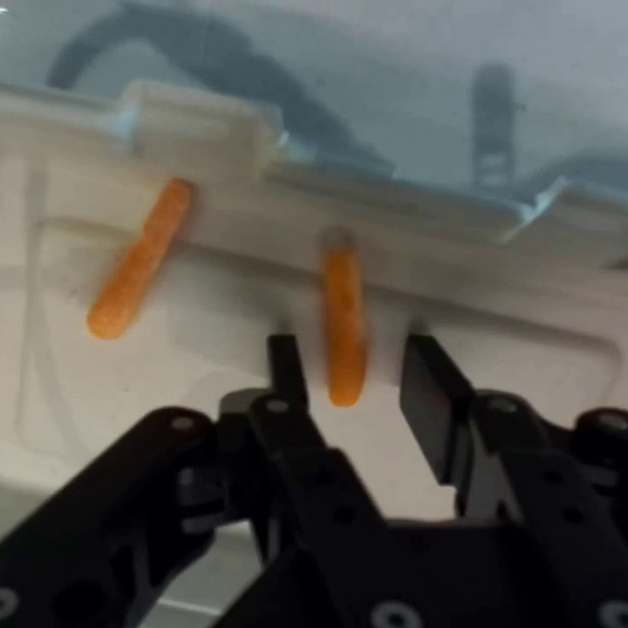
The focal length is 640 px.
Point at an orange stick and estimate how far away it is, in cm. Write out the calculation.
Pixel: (120, 297)
Edges: (98, 338), (185, 181)
Apparent span = sqrt((185 - 98)**2 + (338 - 181)**2) = 179 px
Real span ~ 4.6 cm
Depth = focal length * real span / apparent span = 640 * 4.6 / 179 = 16.4 cm
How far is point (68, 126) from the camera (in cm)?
12.6
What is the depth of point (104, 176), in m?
0.156
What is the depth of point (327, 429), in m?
0.186
